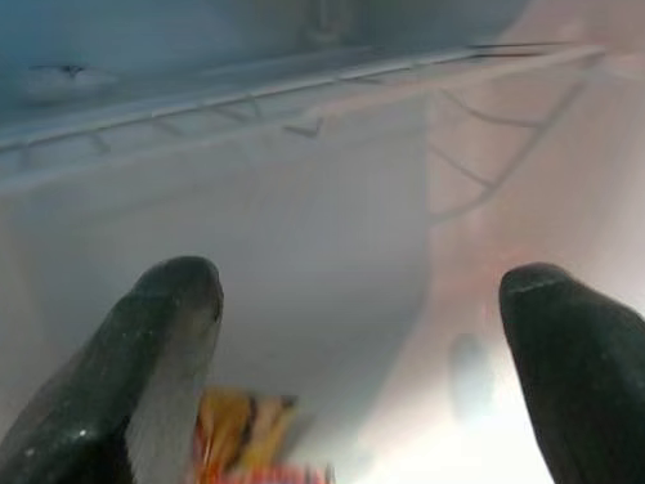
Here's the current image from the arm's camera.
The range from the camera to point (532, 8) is 0.318m.
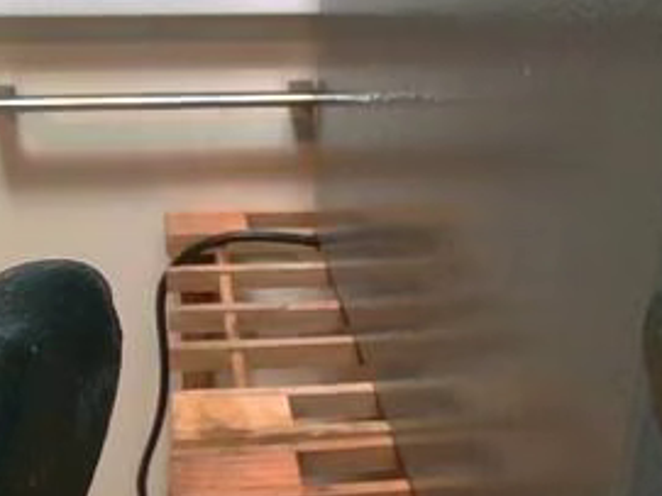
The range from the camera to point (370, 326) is 0.456m.
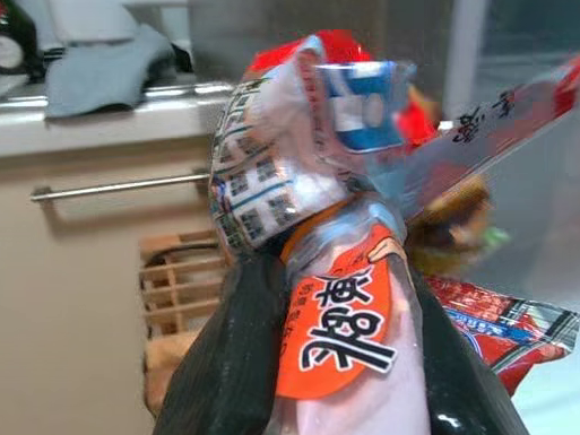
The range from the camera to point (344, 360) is 0.059m.
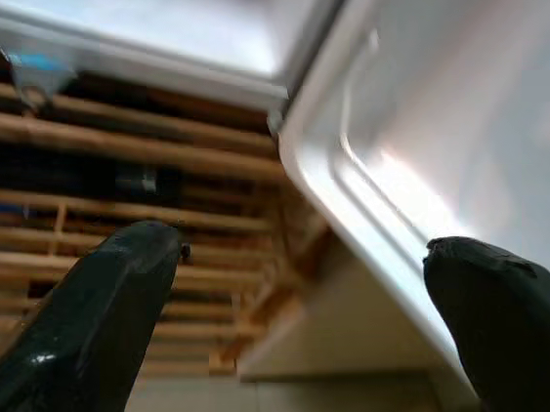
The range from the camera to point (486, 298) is 0.077m.
